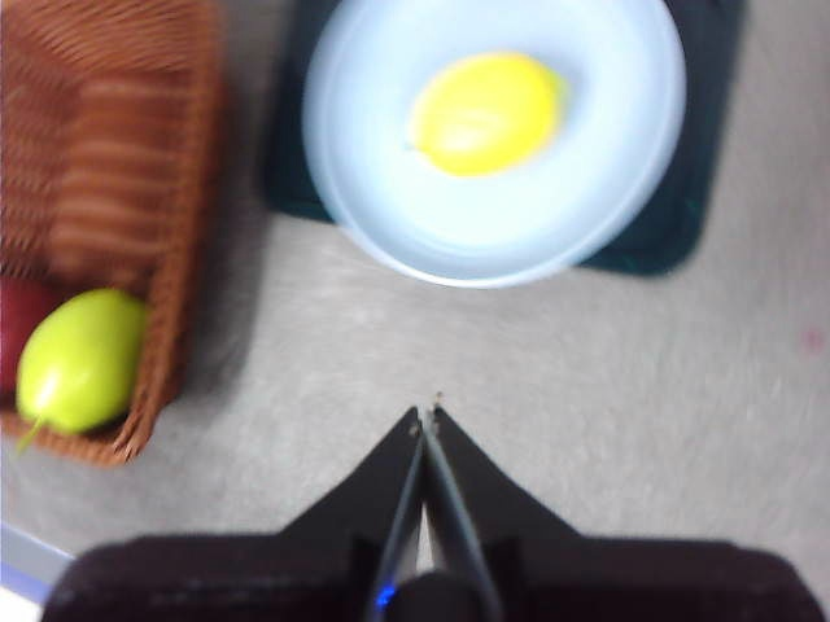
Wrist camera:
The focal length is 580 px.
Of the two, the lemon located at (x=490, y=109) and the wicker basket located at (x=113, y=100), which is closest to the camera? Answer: The lemon
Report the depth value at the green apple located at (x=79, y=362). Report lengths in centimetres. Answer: 32.1 centimetres
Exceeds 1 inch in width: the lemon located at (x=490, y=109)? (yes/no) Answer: Yes
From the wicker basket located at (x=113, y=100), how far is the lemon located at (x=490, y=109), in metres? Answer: 0.288 metres
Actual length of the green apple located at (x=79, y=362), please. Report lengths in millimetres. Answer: 81 millimetres
